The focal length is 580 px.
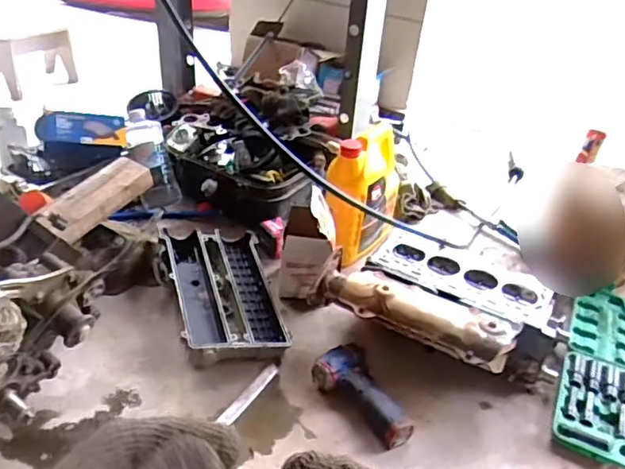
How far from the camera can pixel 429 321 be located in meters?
1.023

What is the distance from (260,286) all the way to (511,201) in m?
0.746

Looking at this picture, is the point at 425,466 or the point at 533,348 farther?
the point at 533,348

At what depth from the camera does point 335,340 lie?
46.22 inches

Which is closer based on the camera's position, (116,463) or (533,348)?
(116,463)

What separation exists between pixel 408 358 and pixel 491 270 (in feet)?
0.788

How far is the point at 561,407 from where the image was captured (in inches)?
41.55

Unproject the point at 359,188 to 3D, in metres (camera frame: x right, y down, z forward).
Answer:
(0.098, -0.096, 1.219)

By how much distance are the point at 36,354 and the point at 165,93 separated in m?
1.033

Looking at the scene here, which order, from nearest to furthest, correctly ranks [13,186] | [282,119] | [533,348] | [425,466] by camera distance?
[425,466] → [533,348] → [13,186] → [282,119]

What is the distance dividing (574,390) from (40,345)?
0.936 m

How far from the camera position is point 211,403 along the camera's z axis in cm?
99.6

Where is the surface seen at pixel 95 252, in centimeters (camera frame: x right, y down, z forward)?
(-45.6, 3.8, 118.7)

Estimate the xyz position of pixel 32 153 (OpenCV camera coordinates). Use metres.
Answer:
(-0.664, -0.192, 1.334)

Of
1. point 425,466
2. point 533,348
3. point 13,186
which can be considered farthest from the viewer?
point 13,186

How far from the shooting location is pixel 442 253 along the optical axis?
120.9 centimetres

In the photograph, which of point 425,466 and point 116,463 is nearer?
point 116,463

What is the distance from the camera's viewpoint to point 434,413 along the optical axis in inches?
40.50

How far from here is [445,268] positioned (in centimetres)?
116.9

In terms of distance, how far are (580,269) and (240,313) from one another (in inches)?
32.86

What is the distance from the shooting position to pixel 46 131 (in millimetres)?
1275

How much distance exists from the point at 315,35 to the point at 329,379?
1.176m

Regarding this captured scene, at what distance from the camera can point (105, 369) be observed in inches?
41.20
